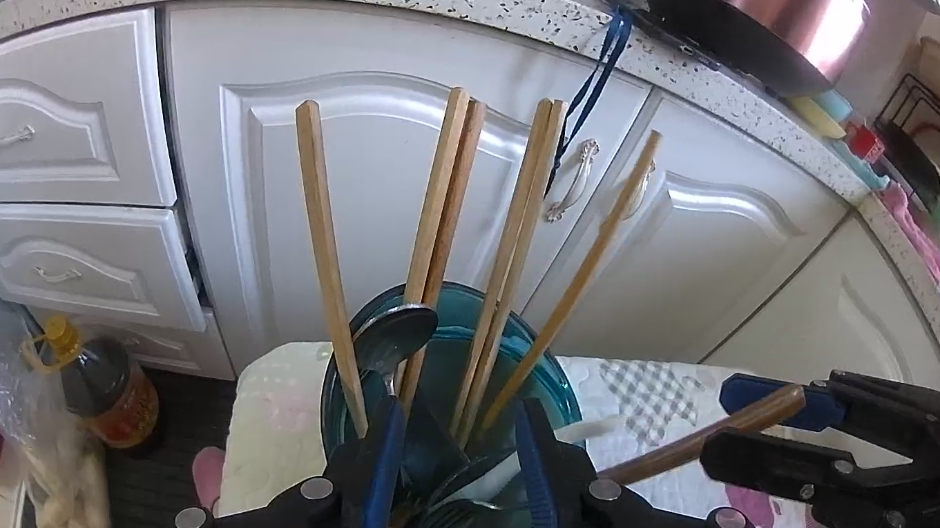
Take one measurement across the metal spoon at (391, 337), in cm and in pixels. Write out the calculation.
Actual size ≈ 3.3 cm
Endpoints: (371, 370), (413, 303)
Apparent size = √((413 - 371)² + (370 - 303)²) = 79 px
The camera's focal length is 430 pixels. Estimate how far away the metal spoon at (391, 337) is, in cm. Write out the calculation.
Distance = focal length × actual size / apparent size = 430 × 3.3 / 79 = 18.0 cm
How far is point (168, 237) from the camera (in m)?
0.39
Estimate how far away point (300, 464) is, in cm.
25.9
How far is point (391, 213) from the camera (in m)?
0.44
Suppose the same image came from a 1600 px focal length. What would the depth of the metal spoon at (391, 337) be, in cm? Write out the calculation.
Distance = focal length × actual size / apparent size = 1600 × 3.3 / 79 = 66.8 cm
